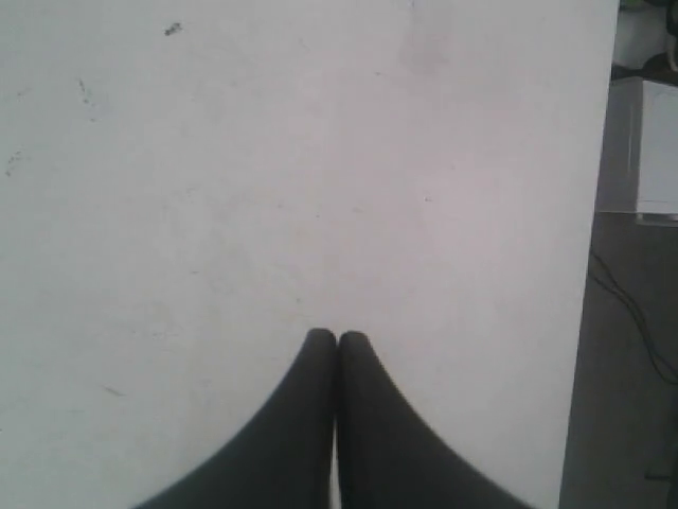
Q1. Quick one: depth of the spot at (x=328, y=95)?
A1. Depth: 24.9 cm.

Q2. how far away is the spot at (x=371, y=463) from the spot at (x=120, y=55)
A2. Straight line: 19.4 cm.

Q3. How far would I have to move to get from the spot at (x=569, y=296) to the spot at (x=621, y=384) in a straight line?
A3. It comes to 154.5 cm.

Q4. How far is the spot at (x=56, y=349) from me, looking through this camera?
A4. Depth: 20.0 cm.

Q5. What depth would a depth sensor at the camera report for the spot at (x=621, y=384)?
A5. About 162.1 cm.

